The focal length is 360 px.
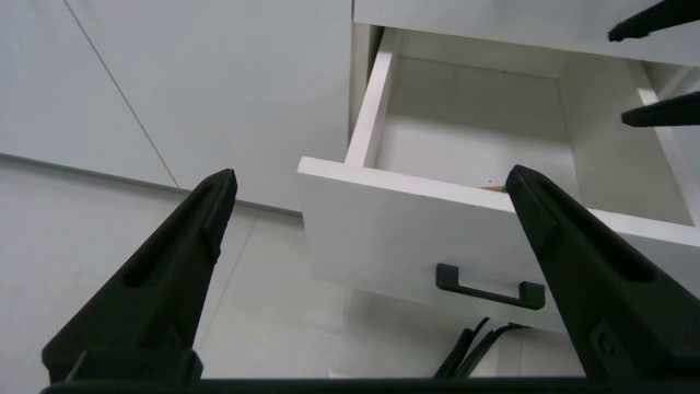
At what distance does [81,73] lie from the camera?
56.3 centimetres

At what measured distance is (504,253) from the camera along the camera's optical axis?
0.954ft

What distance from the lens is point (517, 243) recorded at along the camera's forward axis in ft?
0.899

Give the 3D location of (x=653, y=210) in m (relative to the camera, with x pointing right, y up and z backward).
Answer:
(0.303, -0.011, -0.355)

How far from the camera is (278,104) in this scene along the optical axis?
1.666 feet

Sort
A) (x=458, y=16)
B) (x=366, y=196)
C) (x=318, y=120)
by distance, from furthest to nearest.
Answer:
(x=318, y=120)
(x=458, y=16)
(x=366, y=196)

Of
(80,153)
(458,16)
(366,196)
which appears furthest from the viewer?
(80,153)

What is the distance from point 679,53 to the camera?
0.349m

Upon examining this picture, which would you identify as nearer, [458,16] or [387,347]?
[458,16]

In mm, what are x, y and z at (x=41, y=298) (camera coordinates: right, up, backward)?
(-641, -206, -745)

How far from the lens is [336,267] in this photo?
38.5cm

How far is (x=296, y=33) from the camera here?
0.421 metres

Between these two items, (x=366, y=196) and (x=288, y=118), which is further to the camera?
(x=288, y=118)

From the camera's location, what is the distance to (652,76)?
0.400 m

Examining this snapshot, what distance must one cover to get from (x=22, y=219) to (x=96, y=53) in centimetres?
59.1

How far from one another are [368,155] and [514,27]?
0.648 ft

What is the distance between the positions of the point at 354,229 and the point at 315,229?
0.128 ft

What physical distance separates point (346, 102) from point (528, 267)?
29.9 cm

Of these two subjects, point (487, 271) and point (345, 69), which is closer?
point (487, 271)

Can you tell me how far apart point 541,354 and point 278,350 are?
0.517 metres

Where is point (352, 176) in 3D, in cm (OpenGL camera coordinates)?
(0.3, 1.6, -25.9)

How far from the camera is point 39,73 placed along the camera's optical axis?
58.7 centimetres

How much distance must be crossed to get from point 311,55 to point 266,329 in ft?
1.728
